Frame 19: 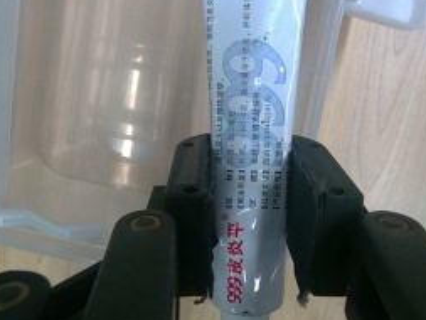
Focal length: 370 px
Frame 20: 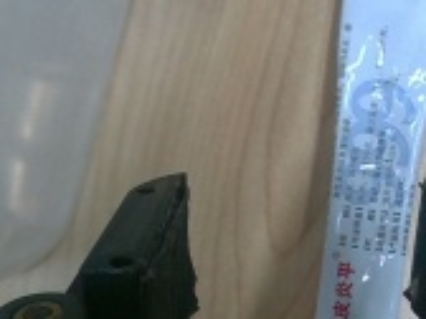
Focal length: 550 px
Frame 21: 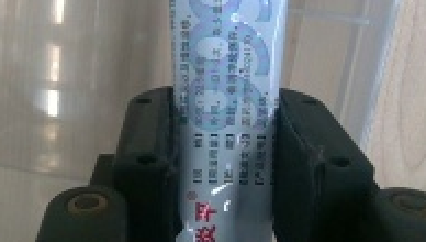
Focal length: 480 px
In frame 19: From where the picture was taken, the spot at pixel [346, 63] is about 23.0 centimetres away.
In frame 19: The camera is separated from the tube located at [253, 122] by 9.2 centimetres.
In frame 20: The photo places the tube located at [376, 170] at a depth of 13.3 centimetres.
